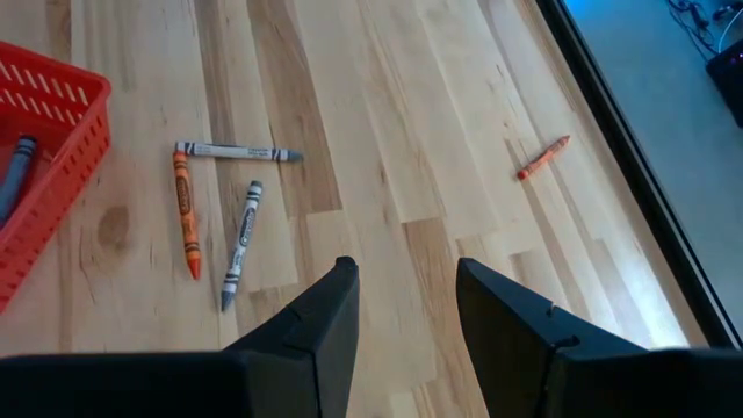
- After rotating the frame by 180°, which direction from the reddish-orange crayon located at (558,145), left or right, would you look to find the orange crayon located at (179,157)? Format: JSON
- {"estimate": "right"}
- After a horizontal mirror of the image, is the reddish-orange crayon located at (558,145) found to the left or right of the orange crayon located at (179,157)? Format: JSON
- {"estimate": "left"}
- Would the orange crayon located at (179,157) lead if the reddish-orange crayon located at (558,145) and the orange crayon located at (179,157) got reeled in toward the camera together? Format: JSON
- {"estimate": "yes"}
